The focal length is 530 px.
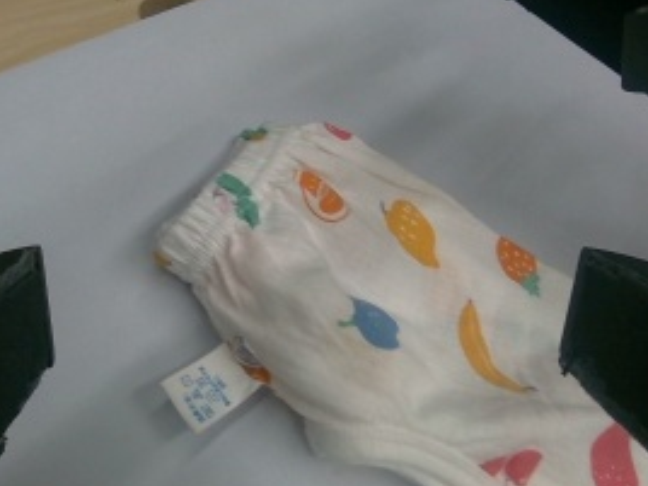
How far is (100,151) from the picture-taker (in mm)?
224

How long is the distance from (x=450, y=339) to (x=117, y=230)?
0.15m

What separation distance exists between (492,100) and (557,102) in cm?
5.6

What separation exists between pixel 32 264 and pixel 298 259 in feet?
0.39

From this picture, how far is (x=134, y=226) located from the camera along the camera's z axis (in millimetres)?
211

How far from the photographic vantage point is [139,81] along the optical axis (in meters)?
0.25

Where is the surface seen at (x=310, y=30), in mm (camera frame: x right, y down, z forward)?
(-9, -133, 326)

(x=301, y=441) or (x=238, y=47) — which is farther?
(x=238, y=47)

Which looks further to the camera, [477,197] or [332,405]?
[477,197]

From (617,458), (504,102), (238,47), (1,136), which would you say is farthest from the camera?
(504,102)

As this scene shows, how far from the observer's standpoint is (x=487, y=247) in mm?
273

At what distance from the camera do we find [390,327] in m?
0.20

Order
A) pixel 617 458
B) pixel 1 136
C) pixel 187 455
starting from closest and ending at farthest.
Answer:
pixel 187 455
pixel 1 136
pixel 617 458

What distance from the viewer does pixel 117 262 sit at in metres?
0.20

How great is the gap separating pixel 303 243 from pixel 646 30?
12.0 cm

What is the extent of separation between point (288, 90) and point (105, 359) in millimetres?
177

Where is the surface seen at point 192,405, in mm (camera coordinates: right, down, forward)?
(-44, 54, 171)

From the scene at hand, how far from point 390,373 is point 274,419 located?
0.148ft

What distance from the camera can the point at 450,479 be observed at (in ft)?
0.62

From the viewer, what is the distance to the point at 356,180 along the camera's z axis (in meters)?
0.24

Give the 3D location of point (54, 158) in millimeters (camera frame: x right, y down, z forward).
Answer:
(-116, -37, 213)

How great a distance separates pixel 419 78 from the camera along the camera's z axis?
337 mm

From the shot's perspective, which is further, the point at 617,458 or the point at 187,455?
the point at 617,458
